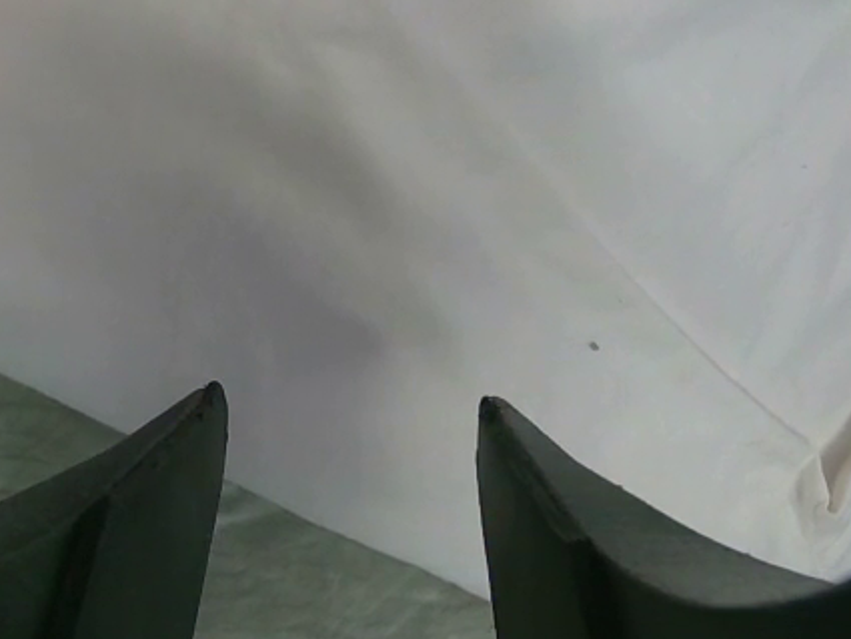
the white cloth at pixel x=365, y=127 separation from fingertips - 0.079 metres.
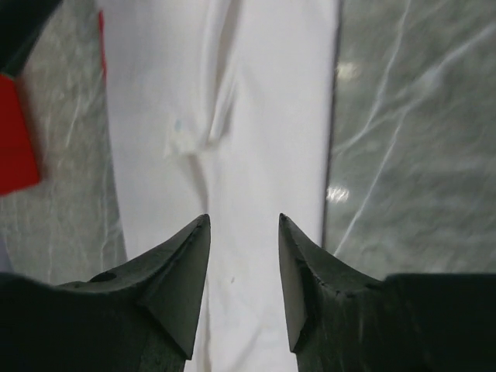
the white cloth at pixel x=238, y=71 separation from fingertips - 0.158 metres.
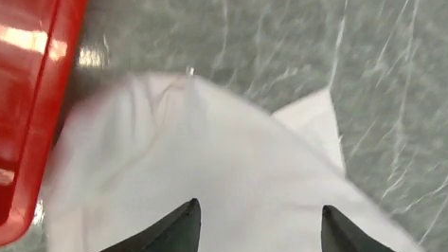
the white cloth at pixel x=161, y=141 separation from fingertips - 0.203 metres.
